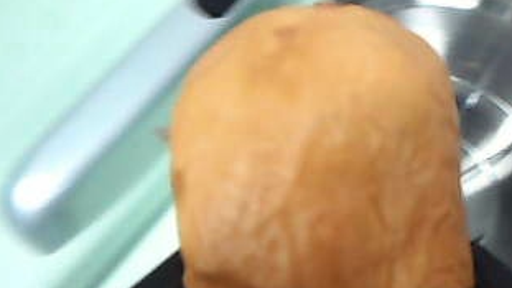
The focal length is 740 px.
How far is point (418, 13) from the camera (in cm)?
28.8
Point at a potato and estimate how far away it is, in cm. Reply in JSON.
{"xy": [326, 244], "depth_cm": 9.0}
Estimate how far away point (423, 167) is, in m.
0.098
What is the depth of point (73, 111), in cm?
27.3
